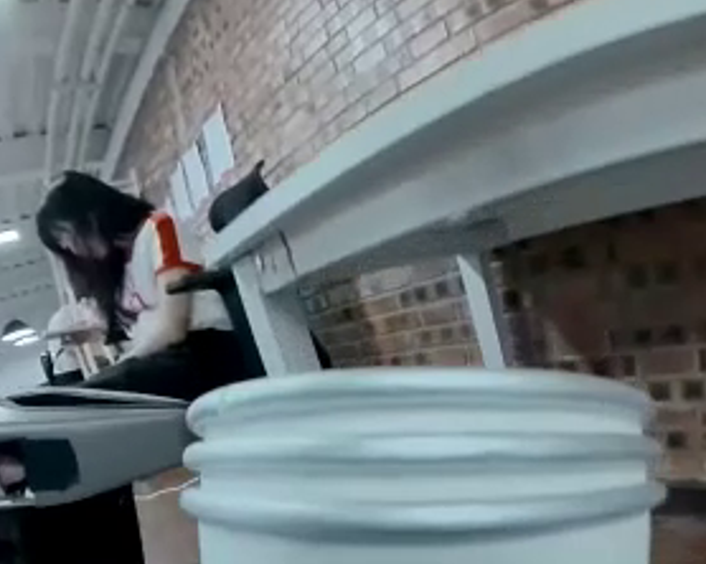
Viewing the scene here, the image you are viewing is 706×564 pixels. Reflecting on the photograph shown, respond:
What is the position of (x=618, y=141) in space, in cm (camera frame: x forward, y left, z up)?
(15.7, -12.2, 7.5)

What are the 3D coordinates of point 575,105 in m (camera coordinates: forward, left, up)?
(0.170, -0.105, 0.094)

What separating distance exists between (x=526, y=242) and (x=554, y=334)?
198mm

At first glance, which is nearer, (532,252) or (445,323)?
(532,252)

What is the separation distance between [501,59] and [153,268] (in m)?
0.911

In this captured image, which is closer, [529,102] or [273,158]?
[529,102]

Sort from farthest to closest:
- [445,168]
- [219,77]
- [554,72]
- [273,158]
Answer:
[219,77] → [273,158] → [445,168] → [554,72]

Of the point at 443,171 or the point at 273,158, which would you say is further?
the point at 273,158

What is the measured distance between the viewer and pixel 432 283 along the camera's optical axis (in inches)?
36.57

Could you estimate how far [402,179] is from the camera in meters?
0.258

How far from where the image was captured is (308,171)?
0.927ft

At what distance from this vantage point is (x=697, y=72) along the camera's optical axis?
0.409 ft

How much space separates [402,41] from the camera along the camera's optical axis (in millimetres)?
883

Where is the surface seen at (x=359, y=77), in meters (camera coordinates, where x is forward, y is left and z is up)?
(0.999, -0.002, 0.538)

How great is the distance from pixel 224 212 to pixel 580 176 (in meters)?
1.274

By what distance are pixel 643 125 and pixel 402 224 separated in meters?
0.160

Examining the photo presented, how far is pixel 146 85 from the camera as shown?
2243mm

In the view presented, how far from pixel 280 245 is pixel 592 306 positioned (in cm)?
58.2

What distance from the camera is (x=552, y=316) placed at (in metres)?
0.702

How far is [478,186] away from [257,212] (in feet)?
0.664

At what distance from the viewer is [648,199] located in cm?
48.8

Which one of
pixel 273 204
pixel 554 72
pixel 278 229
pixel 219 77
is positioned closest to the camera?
pixel 554 72

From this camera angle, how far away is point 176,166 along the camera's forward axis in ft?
6.566
